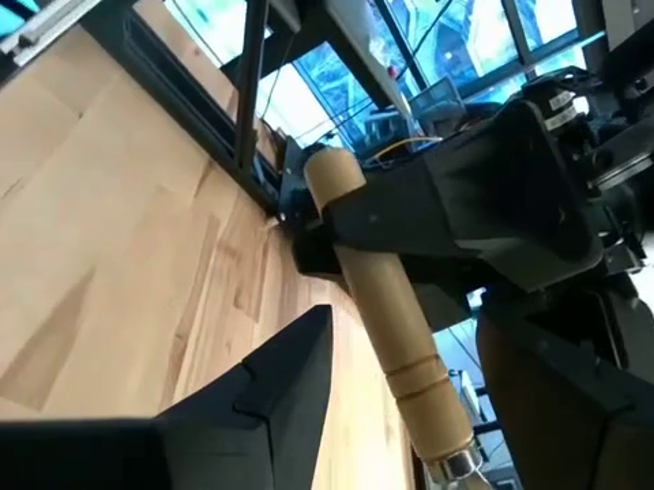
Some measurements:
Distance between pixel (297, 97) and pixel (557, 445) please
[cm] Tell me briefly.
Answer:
The distance from pixel (297, 97) to pixel (557, 445) is 302.4 cm.
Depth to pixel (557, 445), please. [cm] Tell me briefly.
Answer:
The z-distance from the camera to pixel (557, 445) is 6.7 cm.
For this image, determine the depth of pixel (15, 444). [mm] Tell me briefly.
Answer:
Pixel (15, 444) sits 37 mm from the camera.
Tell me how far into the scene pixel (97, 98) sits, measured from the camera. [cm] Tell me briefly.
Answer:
The depth of pixel (97, 98) is 44.6 cm.
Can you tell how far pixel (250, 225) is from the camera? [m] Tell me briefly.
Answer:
The estimated depth of pixel (250, 225) from the camera is 0.594 m.
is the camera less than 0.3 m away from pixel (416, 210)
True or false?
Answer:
true
